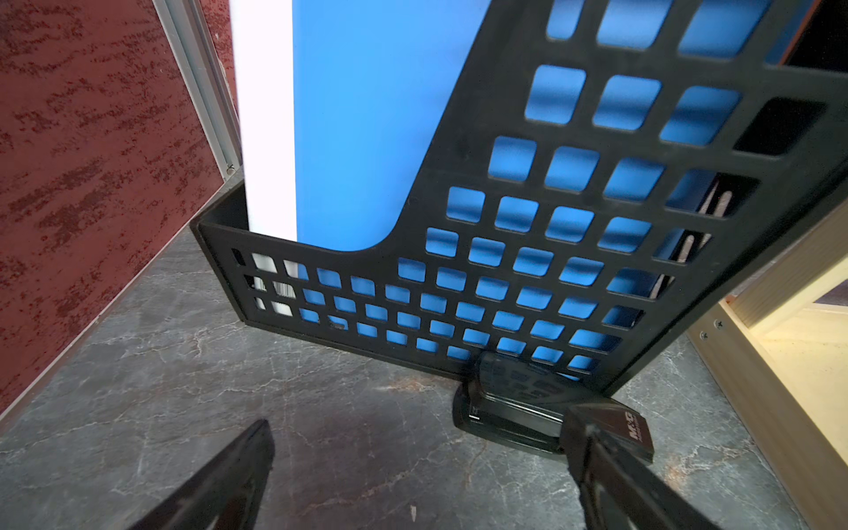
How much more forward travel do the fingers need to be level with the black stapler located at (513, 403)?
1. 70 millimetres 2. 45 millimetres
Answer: 2
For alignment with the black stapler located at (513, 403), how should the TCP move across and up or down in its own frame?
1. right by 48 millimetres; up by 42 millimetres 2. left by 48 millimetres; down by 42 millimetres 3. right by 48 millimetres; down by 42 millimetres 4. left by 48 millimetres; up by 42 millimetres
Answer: 3
